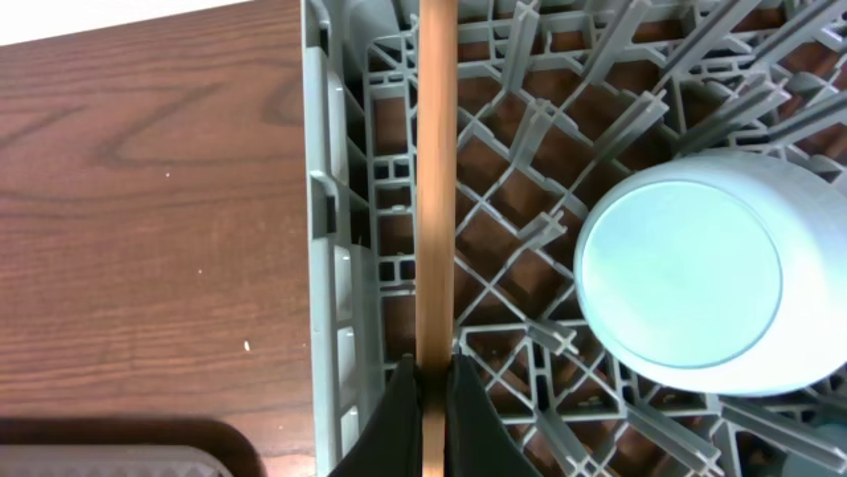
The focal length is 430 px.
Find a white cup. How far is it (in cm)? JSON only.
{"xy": [710, 263], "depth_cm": 16.6}
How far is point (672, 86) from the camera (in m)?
0.272
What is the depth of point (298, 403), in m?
0.287
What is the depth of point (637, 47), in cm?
27.7
